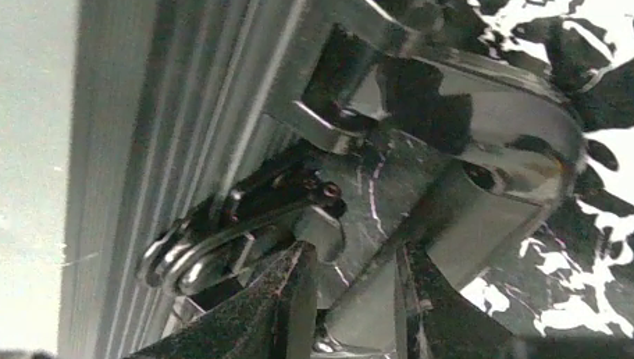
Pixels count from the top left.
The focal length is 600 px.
The spot at (387, 173) closer than 80 millimetres to the lens? True or false?
false
Give the depth of the chrome latch at (480, 141) relative to the camera.
115 millimetres
The spot at (282, 9) vs the spot at (205, 233): is the first one nearer the camera? True or false?
true
Which sits further from the lens, the spot at (459, 260) or the spot at (508, 85)?
the spot at (459, 260)
is the spot at (260, 258) closer than 70 millimetres to the camera
True or false?
false
